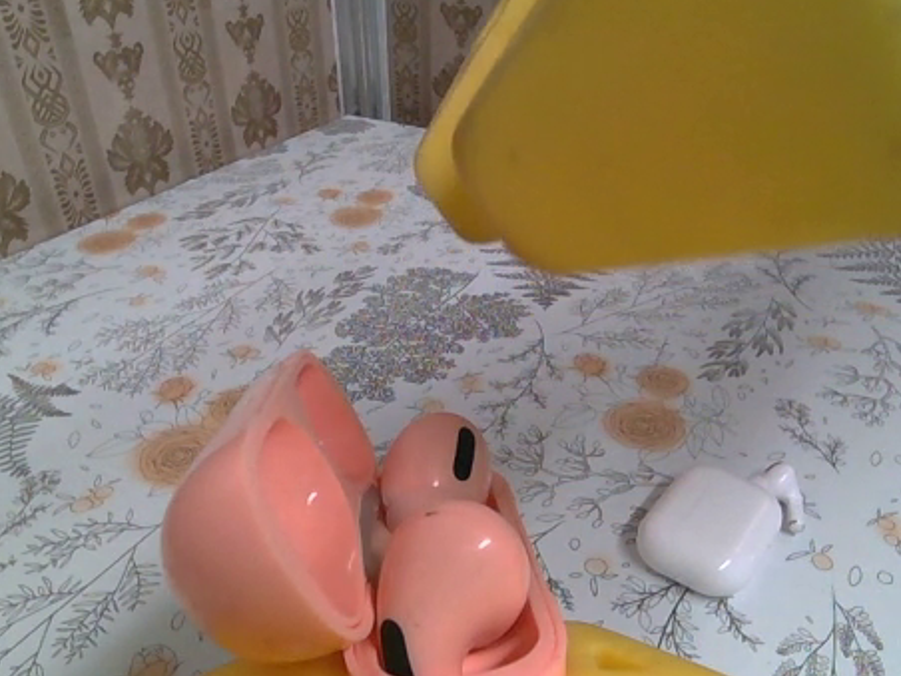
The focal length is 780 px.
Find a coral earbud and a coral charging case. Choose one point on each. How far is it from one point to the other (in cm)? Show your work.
Coral earbud: pixel (453, 581), depth ≈ 7.2 cm
Coral charging case: pixel (264, 531), depth ≈ 6.2 cm
Offset in the image plane ≈ 1.7 cm
Depth offset = 7.2 - 6.2 = 1.0 cm
Straight-line distance = √(offset in the image plane² + depth offset²) = √(1.7² + 1.0²) = 2.0 cm
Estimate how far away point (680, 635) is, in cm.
27.8
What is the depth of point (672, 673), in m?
0.074
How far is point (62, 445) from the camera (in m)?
0.369
